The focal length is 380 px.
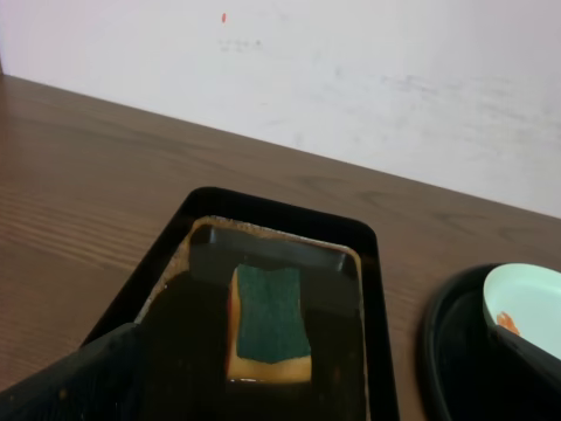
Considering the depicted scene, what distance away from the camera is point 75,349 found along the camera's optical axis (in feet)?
0.87

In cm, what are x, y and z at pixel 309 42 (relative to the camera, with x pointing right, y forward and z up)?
(4.1, 52.7, 23.4)

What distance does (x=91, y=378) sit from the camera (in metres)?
0.08

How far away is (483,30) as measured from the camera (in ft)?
1.56

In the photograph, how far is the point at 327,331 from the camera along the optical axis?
0.997 ft

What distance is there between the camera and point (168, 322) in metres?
0.28

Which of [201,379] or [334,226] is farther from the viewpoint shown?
[334,226]

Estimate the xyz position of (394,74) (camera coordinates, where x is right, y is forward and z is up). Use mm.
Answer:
(161, 524, 192)

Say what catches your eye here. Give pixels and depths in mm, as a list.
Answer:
- pale wall (403,70): 520 mm

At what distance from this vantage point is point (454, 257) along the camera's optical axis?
433 mm

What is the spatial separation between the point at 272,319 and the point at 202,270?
0.293ft

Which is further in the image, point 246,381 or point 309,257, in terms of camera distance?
point 309,257

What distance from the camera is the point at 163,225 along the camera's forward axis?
1.286 ft

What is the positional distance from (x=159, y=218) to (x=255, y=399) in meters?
0.22

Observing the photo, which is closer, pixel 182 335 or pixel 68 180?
pixel 182 335

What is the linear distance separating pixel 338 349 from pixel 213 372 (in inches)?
3.77

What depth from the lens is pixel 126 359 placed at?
0.294 feet

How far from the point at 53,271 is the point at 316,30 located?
0.42 metres
